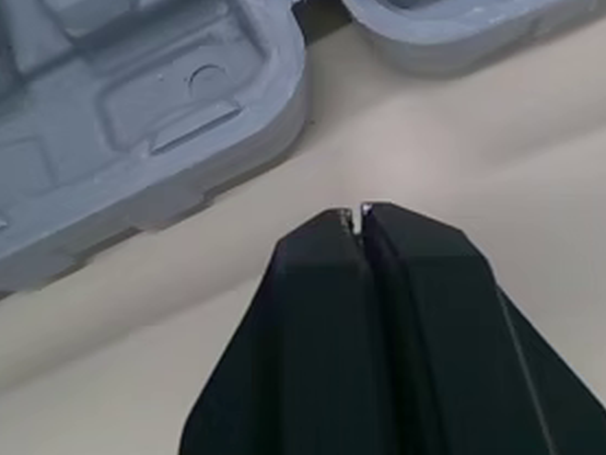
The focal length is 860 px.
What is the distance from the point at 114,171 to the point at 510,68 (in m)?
0.070

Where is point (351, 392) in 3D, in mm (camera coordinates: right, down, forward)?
(4, 12, 65)

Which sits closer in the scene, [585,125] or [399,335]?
[399,335]

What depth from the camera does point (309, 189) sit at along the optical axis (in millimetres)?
150

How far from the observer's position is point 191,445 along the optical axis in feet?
0.220

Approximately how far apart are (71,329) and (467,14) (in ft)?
0.280

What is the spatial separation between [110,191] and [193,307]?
0.026m

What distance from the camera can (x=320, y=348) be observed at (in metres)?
0.069

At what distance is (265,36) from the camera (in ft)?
0.451

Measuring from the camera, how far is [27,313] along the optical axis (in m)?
0.154

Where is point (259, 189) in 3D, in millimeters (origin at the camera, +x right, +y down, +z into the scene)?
(-8, -7, 153)

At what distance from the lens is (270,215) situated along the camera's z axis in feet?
0.493

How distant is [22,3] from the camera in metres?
0.161

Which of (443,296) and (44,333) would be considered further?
(44,333)

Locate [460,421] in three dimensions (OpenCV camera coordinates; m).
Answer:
(0.011, 0.013, 0.062)

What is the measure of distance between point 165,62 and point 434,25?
5.1cm

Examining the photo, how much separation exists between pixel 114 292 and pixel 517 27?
0.081m

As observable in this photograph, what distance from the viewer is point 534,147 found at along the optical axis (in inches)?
5.73

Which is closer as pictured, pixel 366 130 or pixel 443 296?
pixel 443 296

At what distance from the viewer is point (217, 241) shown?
0.151 m

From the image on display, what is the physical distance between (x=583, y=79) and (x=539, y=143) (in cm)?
1.4
